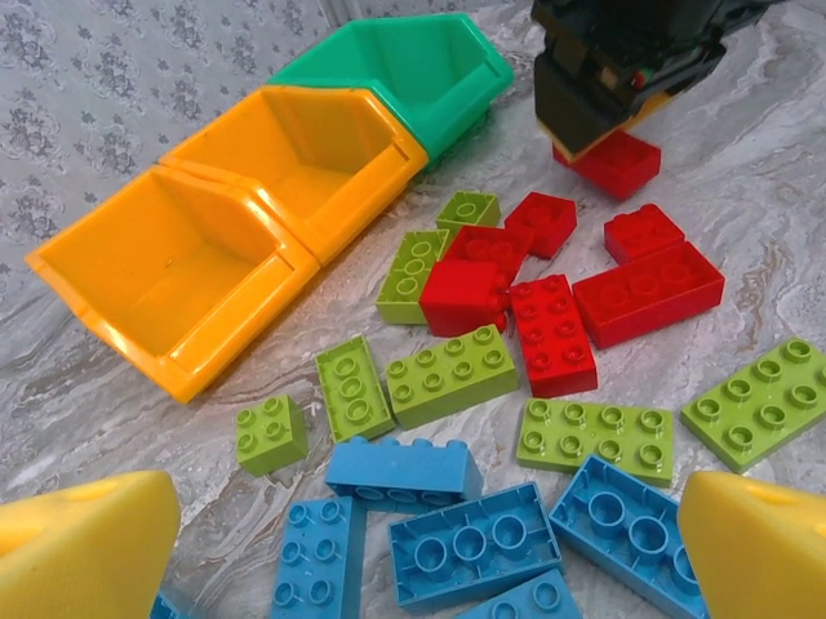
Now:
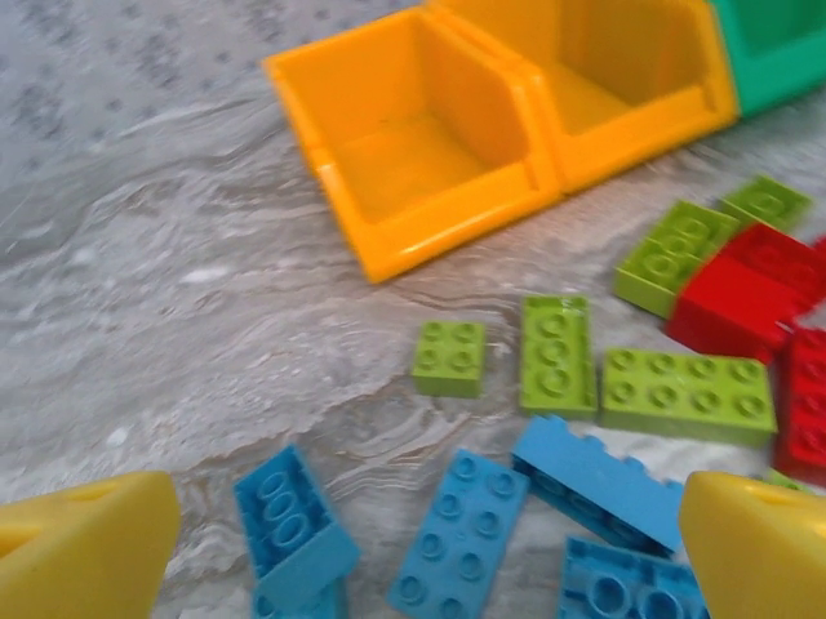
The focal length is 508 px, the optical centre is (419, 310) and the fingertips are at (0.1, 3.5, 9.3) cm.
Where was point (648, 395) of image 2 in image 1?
[422, 386]
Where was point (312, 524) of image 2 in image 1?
out of view
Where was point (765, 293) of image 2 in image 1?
[476, 273]
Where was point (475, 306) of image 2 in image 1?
[285, 383]
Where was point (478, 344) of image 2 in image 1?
[285, 411]
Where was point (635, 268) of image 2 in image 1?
[389, 296]
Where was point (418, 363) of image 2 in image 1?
[239, 450]
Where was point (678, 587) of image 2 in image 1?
[486, 521]
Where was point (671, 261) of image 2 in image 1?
[414, 279]
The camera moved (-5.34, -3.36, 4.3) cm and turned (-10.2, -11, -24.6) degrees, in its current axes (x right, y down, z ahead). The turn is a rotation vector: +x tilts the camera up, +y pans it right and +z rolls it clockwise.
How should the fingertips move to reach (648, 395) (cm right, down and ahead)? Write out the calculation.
Match in image 1: (422, 386)
Lens distortion: small
Without the rotation = (422, 386) rotated by (10.2, 11, 24.6) degrees = (504, 313)
Parallax in x = 504 - 648 = -144 px
Pixels from centre = 504 - 419 = 85 px
Depth = (focal length * move right - pixels from centre * move ahead) / parallax = (508 * (-5.34) - 85 * 4.3) / (-144) = (-2712.72 - 365.5) / (-144) = -3078.22 / (-144) = 21.4 cm
Right of the camera = (x - centre x) * depth / focal length = (648 - 419) * 21.4 / 508 = 9.6 cm
Down from the camera = (y - centre y) * depth / focal length = (395 - 310) * 21.4 / 508 = 3.6 cm
Offset = (right, down, depth) - fingertips = (9.6, 3.6, 21.4) - (0.1, 3.5, 9.3) = (9.5, 0.1, 12.1) cm
Between the fingers? no
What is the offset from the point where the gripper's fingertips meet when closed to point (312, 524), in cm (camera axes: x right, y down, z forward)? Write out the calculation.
Match in image 1: out of view, so can't triangulate
Estimated depth ~ 18.3 cm
Right of the camera = (x - centre x) * depth / focal length = (312 - 419) * 18.3 / 508 = -3.9 cm
Down from the camera = (y - centre y) * depth / focal length = (524 - 310) * 18.3 / 508 = 7.7 cm
Offset = (right, down, depth) - fingertips = (-3.9, 7.7, 18.3) - (0.1, 3.5, 9.3) = (-4.0, 4.2, 9.0) cm
Between the fingers? no
